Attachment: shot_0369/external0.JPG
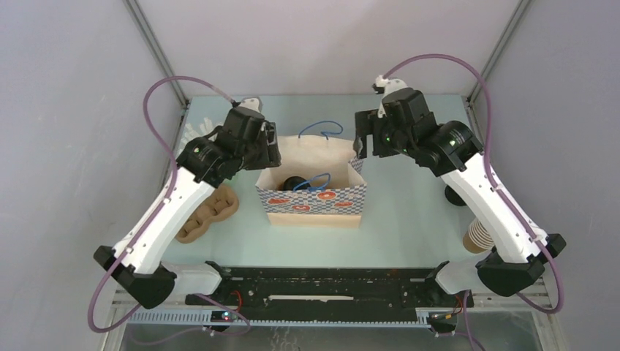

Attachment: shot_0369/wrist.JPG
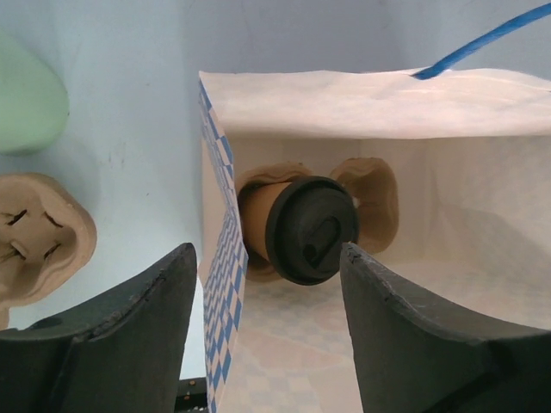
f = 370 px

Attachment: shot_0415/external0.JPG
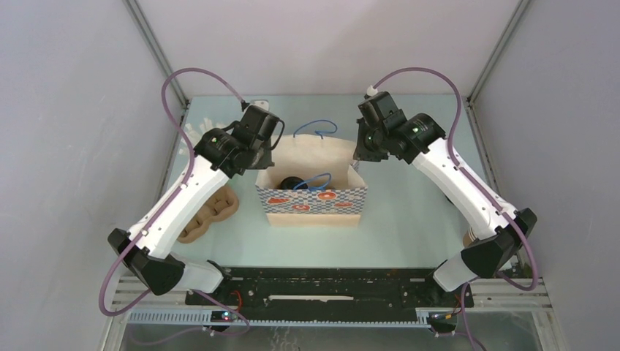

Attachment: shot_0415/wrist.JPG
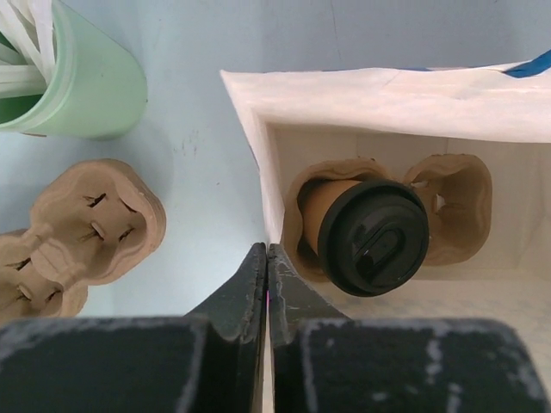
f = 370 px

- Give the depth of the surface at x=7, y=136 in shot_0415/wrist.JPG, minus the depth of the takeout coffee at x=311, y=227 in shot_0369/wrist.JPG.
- 11.5 cm.
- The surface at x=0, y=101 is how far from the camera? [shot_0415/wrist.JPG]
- About 27.9 cm.
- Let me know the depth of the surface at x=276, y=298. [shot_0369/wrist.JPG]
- About 31.8 cm.
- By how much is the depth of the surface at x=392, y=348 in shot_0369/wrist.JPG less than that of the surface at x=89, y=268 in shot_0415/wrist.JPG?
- 26.6 cm.
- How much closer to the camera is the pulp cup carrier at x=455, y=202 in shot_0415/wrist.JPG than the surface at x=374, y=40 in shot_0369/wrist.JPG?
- 8.2 cm.
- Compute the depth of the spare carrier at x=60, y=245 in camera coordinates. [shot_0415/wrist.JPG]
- About 34.1 cm.
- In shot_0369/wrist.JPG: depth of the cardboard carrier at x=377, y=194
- About 41.8 cm.
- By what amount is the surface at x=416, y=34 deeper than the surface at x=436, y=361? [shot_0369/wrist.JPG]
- About 39.2 cm.
